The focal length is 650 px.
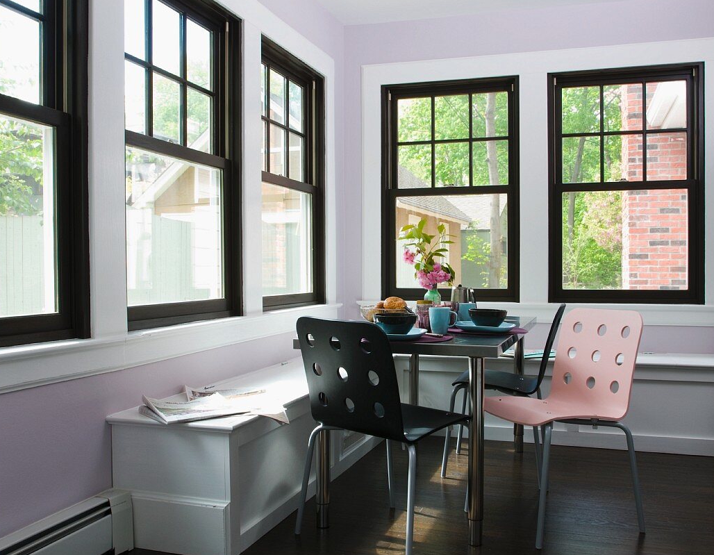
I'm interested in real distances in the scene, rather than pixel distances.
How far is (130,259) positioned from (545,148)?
3088 mm

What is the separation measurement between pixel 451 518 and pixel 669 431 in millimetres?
1851

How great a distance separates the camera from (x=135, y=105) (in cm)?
289

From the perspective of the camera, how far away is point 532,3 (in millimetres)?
4618

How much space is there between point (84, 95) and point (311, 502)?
2045 mm

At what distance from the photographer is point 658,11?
449 centimetres

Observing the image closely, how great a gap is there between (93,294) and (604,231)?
11.6 feet

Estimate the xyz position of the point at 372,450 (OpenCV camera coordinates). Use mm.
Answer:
(96, 1062, 4028)

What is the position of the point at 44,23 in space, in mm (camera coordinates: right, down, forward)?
(-1167, -949, 2436)

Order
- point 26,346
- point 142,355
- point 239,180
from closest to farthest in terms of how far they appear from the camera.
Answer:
point 26,346 → point 142,355 → point 239,180

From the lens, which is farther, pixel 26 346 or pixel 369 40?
pixel 369 40

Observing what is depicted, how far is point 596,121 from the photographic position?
4.66 m

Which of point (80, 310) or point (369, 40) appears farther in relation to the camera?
point (369, 40)

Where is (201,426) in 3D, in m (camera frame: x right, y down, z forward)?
(-0.59, 0.57, 2.50)

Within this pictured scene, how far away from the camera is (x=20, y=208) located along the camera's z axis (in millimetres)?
2329

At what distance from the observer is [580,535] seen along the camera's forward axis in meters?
2.74

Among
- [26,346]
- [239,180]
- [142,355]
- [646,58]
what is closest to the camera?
[26,346]

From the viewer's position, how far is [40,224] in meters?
2.41

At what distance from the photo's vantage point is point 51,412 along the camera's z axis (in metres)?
2.35

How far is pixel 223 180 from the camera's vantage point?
3602 mm

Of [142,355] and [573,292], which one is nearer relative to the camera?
[142,355]

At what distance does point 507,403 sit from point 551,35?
294cm

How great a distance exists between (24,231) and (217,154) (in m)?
1.39
